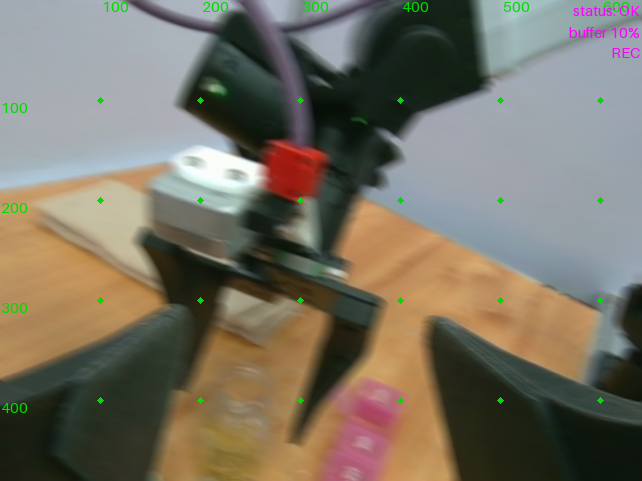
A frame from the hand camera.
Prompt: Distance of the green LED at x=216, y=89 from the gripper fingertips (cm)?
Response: approximately 15.2 cm

